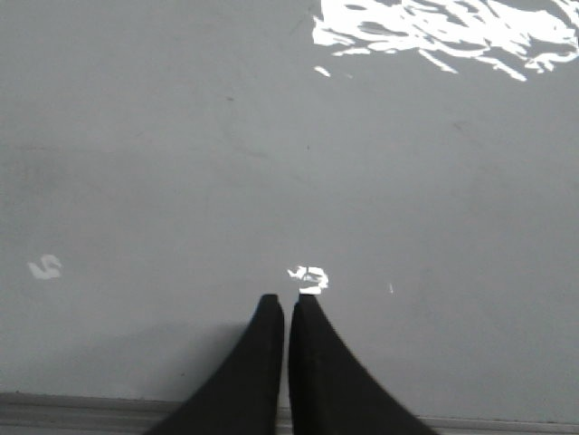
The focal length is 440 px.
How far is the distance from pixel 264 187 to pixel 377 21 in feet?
0.234

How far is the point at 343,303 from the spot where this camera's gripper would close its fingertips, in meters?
0.036

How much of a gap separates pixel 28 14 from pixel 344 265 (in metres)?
0.135

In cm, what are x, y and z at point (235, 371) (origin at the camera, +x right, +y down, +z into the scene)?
(-0.9, 3.0, 7.7)

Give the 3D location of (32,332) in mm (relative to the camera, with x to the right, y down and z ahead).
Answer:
(-77, 39, 134)

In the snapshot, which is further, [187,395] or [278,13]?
[278,13]

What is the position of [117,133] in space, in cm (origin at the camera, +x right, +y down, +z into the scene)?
(-5.8, -2.2, 15.0)

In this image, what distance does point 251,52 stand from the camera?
0.507ft

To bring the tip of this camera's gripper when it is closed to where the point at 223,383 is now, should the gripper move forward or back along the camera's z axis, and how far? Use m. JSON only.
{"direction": "back", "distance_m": 0.043}

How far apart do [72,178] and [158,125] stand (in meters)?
0.032

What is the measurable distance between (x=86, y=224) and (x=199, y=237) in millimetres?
36

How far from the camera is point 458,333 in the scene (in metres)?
0.149

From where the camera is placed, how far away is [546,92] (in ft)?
0.526

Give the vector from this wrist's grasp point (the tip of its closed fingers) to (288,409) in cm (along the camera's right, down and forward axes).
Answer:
(0.0, 3.3, 2.5)

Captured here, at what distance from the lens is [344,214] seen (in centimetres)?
15.1

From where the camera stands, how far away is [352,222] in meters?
0.151

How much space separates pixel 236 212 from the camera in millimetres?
149

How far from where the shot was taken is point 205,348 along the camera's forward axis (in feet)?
0.463

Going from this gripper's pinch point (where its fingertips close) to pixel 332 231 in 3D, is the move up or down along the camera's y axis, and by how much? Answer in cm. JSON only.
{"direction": "up", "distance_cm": 2.2}

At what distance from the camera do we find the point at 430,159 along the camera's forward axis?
0.505 feet

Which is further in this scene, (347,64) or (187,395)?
(347,64)

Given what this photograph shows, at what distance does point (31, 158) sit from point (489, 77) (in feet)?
0.520

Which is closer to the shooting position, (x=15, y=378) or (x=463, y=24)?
(x=15, y=378)

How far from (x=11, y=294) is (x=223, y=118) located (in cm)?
8.5

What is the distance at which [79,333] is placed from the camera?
0.136 m
